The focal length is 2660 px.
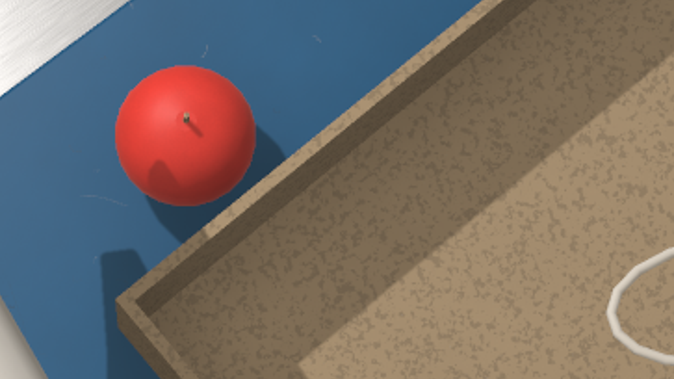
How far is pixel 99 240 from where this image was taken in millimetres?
1191

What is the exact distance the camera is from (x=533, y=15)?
4.013ft

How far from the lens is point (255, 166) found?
1.203 metres

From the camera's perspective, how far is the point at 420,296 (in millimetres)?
1192
